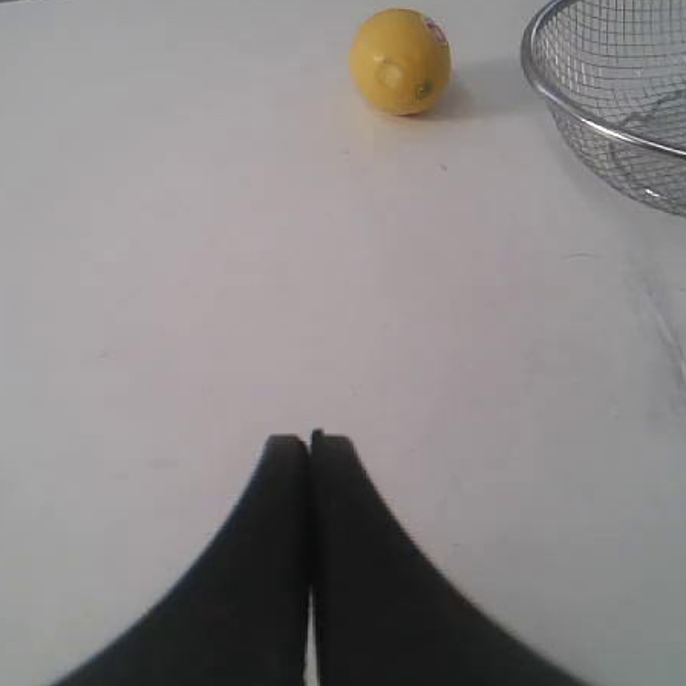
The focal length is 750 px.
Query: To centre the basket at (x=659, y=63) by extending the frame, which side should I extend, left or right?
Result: right
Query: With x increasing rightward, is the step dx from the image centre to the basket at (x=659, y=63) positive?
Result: yes
